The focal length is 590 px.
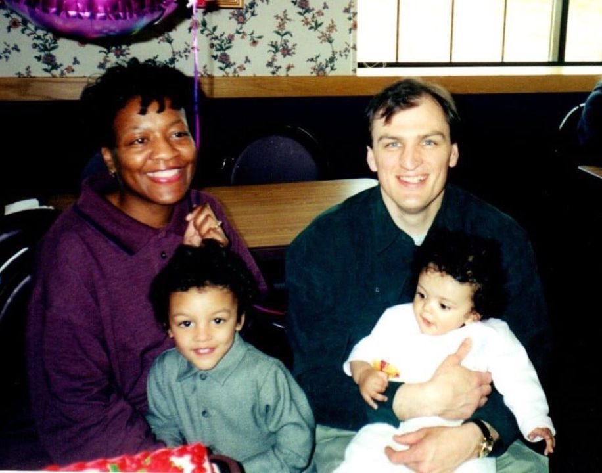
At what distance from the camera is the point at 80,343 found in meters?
1.17

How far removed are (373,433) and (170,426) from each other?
0.44 meters

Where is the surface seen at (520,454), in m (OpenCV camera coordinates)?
(0.49, 0.49, 1.32)

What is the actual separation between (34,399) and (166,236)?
0.44 meters

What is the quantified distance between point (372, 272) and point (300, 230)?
66 cm

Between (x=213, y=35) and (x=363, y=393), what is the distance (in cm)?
301

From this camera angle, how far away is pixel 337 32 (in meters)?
3.88

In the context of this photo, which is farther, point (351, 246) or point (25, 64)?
point (25, 64)

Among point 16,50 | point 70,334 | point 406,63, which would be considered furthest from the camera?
point 406,63

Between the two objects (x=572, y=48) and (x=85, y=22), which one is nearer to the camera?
(x=85, y=22)

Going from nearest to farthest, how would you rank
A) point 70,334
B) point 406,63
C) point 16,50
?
point 70,334 → point 16,50 → point 406,63

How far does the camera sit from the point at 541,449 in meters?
1.30

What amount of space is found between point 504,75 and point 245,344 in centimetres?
337

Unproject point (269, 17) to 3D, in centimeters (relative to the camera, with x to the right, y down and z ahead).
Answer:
(-20, -139, 373)

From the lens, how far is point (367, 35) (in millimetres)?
4160

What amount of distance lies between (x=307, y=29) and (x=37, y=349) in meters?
3.12

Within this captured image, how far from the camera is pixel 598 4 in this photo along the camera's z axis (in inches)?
175

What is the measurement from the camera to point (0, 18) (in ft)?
11.0

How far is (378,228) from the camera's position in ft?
4.49

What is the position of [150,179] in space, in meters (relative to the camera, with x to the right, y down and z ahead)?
(-0.34, -0.13, 1.32)

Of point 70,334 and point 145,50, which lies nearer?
point 70,334

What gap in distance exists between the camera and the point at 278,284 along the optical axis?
2.20 metres

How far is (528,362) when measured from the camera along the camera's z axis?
126 cm
